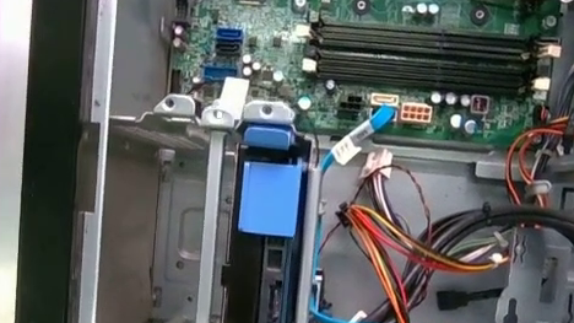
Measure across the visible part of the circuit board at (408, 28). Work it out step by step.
Actual size ≈ 22.8 cm
Opposite edges: (177, 12), (541, 38)
Size in pixels = √((541 − 177)² + (38 − 12)²) = 365 px
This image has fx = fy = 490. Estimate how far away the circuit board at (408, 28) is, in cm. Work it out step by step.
Depth = focal length × actual size ÷ size in pixels = 490 × 22.8 ÷ 365 = 30.6 cm
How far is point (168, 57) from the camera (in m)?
0.319
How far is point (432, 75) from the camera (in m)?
0.306
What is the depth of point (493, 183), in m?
0.328
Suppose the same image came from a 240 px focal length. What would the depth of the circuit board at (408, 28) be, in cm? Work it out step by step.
Depth = focal length × actual size ÷ size in pixels = 240 × 22.8 ÷ 365 = 15.0 cm
